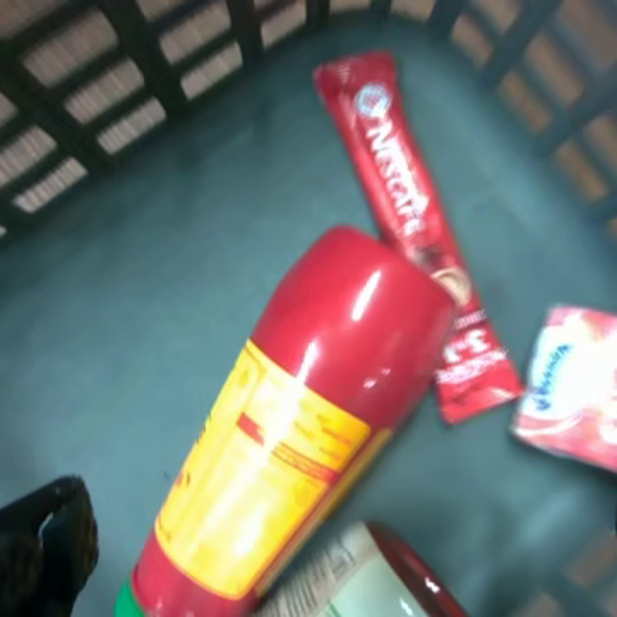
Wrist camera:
> Which way and how far, horizontally and vertically, to line the fingers up with the small red-and-white packet @ 353,79? Report lengths in cm.
left: 0.4, up: 5.7
> How far forward of the tool tip is the small red-and-white packet @ 353,79, along the tool axis? Report lengths in cm. Digits only.
17.4
